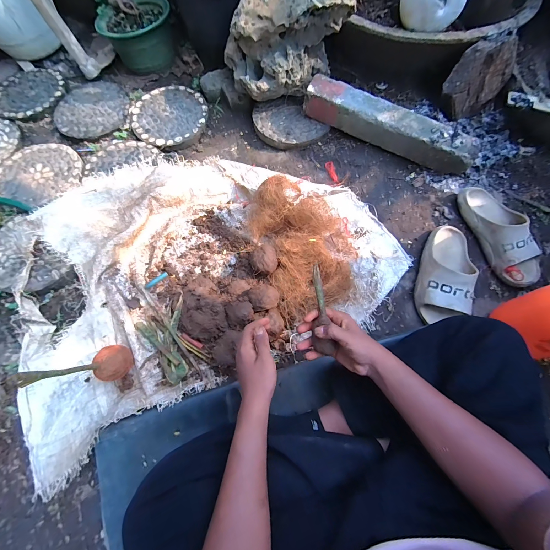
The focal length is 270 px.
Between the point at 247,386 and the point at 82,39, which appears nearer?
the point at 247,386

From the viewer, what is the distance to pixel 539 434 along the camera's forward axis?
1.211ft

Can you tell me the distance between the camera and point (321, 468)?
1.429ft

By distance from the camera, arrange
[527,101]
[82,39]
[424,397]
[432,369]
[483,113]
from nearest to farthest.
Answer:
[424,397] → [432,369] → [527,101] → [483,113] → [82,39]

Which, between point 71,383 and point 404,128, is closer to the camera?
point 71,383

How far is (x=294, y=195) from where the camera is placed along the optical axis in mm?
710

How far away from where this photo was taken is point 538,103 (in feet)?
2.421

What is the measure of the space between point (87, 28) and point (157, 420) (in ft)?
4.897

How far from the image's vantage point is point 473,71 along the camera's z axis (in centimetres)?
74.9

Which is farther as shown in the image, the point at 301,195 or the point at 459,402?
the point at 301,195

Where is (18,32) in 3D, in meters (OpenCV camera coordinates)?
(-0.842, -0.796, 0.896)

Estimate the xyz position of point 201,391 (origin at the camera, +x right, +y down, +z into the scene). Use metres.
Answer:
(-0.161, 0.255, 0.601)

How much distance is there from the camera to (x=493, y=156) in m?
0.813

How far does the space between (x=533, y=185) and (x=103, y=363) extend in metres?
1.200

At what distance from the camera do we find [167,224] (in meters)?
0.765

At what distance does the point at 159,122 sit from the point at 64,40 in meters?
0.411

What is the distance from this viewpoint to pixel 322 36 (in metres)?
0.723

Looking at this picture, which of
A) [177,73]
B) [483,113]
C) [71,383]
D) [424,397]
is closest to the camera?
[424,397]

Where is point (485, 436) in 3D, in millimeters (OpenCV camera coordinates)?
(273, 209, 354)

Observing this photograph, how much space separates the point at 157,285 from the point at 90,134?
56.9 cm

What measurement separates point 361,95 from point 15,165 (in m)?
1.036

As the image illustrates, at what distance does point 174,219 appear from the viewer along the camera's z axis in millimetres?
770

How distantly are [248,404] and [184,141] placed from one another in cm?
79.5
